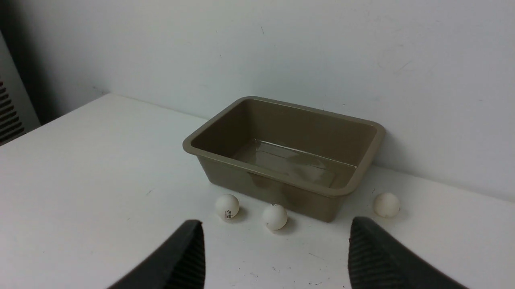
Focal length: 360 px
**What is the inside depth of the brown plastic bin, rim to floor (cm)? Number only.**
9

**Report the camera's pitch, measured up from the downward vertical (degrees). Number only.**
58

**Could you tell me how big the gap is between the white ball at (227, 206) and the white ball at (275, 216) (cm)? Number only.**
5

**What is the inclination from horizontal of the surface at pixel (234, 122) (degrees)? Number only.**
78

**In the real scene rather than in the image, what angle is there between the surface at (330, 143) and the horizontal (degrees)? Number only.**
84

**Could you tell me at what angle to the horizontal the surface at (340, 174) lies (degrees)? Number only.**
0

